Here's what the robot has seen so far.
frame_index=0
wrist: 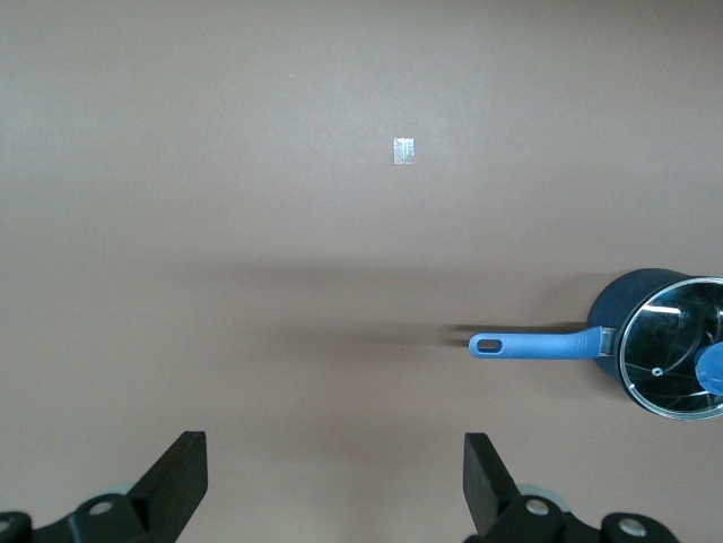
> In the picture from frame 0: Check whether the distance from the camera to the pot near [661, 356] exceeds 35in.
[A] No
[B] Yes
[A] No
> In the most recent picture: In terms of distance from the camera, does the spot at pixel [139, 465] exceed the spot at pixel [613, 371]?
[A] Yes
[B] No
[A] Yes
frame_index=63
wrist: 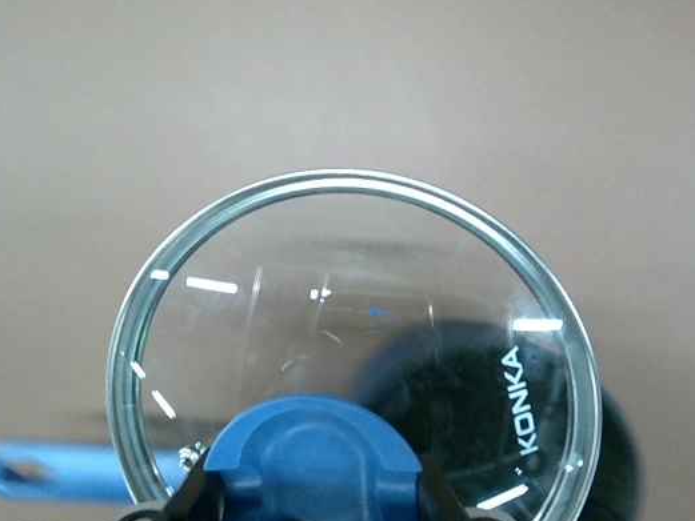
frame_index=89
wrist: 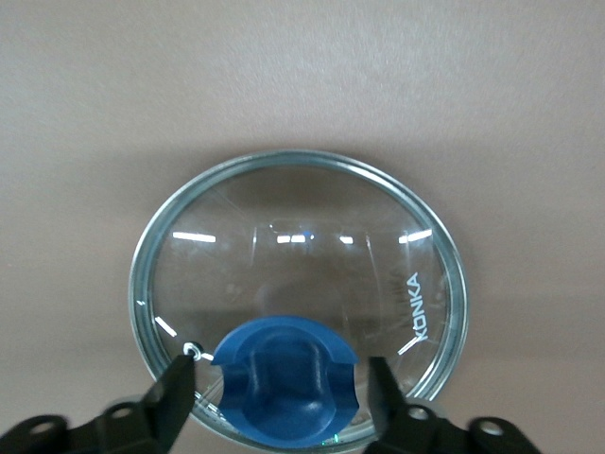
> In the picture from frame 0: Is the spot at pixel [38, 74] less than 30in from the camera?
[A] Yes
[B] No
[A] Yes
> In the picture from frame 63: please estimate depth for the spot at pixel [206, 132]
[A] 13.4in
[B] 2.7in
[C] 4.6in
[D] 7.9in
[A] 13.4in
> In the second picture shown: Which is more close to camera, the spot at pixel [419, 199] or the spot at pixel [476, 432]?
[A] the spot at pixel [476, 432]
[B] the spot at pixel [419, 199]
[B] the spot at pixel [419, 199]
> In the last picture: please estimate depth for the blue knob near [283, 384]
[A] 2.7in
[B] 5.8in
[B] 5.8in
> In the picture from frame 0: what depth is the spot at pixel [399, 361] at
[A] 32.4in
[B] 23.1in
[B] 23.1in
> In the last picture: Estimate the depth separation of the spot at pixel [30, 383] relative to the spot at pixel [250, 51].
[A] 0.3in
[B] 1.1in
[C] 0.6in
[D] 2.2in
[D] 2.2in
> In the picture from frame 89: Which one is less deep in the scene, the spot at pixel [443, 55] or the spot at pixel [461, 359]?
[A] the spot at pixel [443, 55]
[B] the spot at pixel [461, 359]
[A] the spot at pixel [443, 55]
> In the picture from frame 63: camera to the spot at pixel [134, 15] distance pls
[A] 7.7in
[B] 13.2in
[B] 13.2in
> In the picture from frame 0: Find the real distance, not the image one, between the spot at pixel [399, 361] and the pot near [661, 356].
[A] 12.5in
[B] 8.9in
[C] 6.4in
[A] 12.5in
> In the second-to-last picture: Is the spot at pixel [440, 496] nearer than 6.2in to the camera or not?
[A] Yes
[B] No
[A] Yes
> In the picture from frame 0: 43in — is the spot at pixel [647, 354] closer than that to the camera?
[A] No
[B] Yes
[B] Yes
